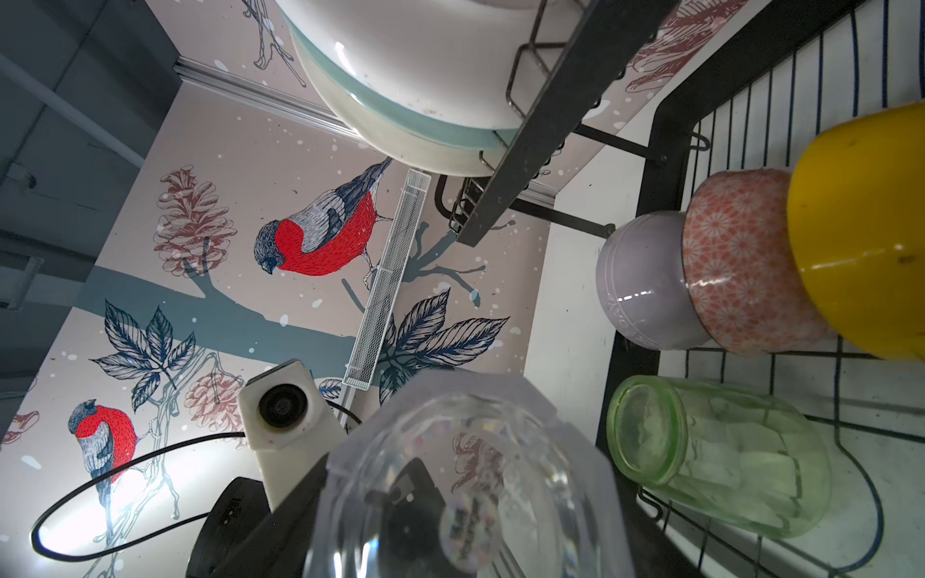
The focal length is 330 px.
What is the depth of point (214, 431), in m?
0.667
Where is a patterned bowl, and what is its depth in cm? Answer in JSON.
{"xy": [643, 295], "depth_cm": 25.0}
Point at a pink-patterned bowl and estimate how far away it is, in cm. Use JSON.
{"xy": [756, 309], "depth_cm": 17.8}
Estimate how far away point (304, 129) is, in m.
0.800
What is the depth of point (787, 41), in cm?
26.9
